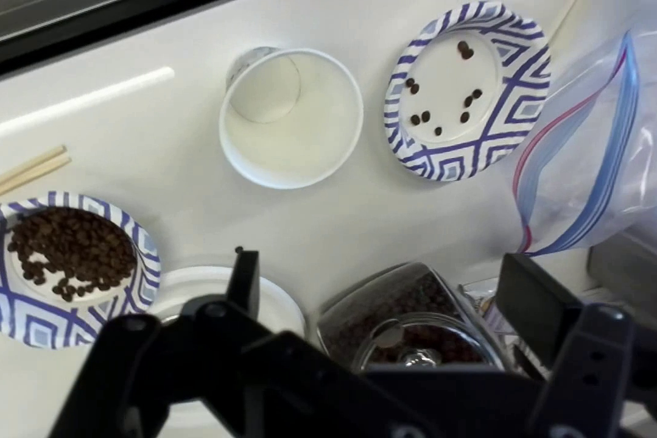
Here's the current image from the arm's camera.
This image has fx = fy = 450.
The direct distance between the similar bowl at column 515, row 115 and the patterned paper bowl at column 32, row 317 works out to 464 millimeters.
The paper cup is roughly 126 millimeters across.
